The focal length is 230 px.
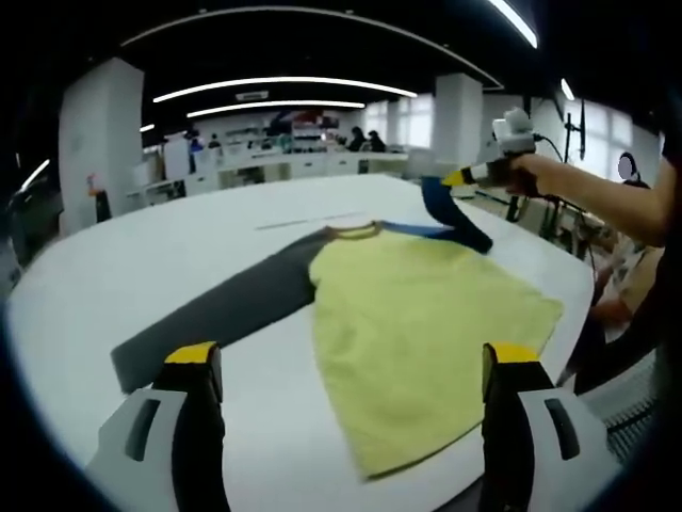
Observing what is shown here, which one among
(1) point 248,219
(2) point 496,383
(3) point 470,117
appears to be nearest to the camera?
(2) point 496,383

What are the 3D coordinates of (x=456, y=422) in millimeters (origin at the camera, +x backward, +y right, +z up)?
(-138, 92, -149)

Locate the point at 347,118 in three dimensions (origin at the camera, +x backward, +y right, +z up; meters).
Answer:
(-5.681, -0.069, 3.770)

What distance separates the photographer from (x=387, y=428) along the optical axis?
0.141m

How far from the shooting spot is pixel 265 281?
0.317m

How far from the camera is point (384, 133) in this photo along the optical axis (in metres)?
5.514

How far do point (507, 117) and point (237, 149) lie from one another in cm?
241.3

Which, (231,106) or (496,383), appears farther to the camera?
(231,106)

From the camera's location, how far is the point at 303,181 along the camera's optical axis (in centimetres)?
102.1

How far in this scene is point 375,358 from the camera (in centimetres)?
20.6

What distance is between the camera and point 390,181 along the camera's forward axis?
1.062 m

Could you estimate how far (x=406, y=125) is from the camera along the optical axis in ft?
16.072

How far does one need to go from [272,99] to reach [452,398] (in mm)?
6783

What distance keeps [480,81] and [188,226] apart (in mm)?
5318

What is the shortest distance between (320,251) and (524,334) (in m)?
0.350

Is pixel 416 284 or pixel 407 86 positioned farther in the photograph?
pixel 407 86

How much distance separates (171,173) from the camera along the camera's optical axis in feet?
5.456

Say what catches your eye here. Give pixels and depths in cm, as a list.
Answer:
- white table (161, 250): 39.8 cm
- yellow shirt (421, 331): 23.8 cm
